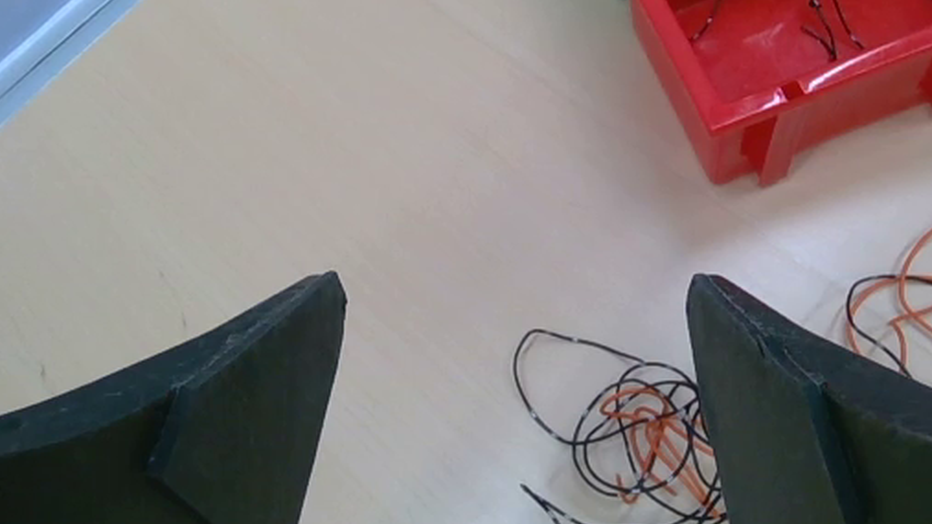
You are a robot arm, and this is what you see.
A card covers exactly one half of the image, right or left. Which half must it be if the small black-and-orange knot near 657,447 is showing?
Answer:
left
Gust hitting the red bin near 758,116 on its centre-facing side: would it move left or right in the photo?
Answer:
right
